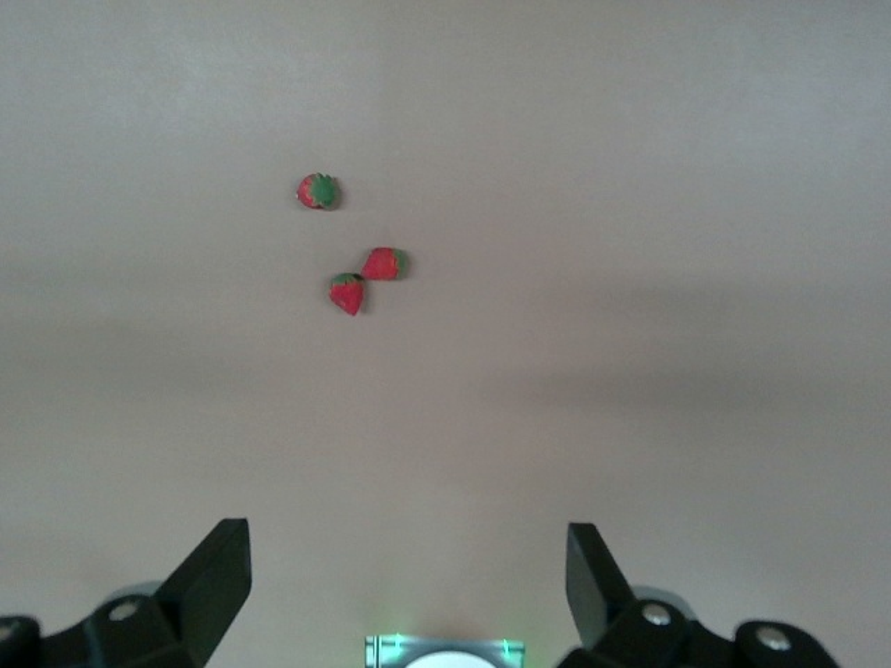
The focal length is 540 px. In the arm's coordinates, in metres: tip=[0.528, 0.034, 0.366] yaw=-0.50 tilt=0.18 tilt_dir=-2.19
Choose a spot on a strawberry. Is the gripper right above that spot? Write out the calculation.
Strawberry: at (348, 285)
Where the gripper would land: (441, 287)
Gap right in the picture: about -0.083 m
Gap up in the picture: about 0.007 m
Picture right, in the arm's axes = (cos(yaw), sin(yaw)) = (cos(-0.50), sin(-0.50)) = (0.878, -0.479)
Picture up, in the arm's axes = (-sin(yaw), cos(yaw)) = (0.479, 0.878)
Move = gap right * picture right + gap up * picture up = -0.083 * (0.878, -0.479) + 0.007 * (0.479, 0.878) = (-0.070, 0.046) m
New position = tip + move = (0.528, 0.034) + (-0.070, 0.046) = (0.458, 0.080) m
Distance to move = sqrt((-0.070)^2 + 0.046^2) = 0.084 m
Lined up (within 0.02 m)? 0.084 >= 0.02, so no
